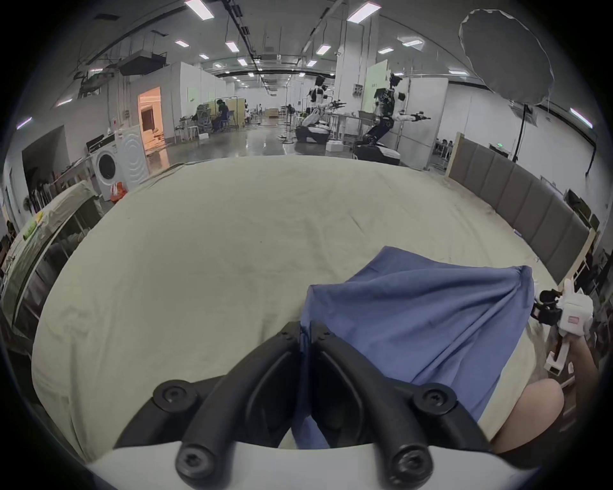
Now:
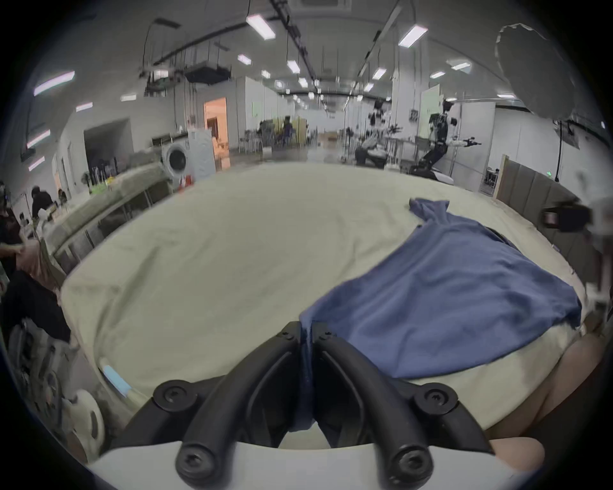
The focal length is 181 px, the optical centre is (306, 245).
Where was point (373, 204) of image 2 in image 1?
[295, 228]
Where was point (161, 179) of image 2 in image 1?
[88, 198]
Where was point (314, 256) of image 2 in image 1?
[206, 359]
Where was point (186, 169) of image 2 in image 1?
[116, 176]
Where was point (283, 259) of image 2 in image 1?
[175, 365]
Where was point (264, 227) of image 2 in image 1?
[155, 304]
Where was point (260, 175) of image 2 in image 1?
[171, 190]
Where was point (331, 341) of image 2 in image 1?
on the gripper
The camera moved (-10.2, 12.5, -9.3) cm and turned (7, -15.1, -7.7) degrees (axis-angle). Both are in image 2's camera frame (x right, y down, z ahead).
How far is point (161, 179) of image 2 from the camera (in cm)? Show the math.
Match in image 1: (88, 198)
Lens distortion: too large to triangulate
Depth by eye ≈ 113.4 cm
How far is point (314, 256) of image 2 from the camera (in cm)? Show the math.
Match in image 1: (206, 359)
Lens distortion: too large to triangulate
Depth by eye ≈ 27.0 cm
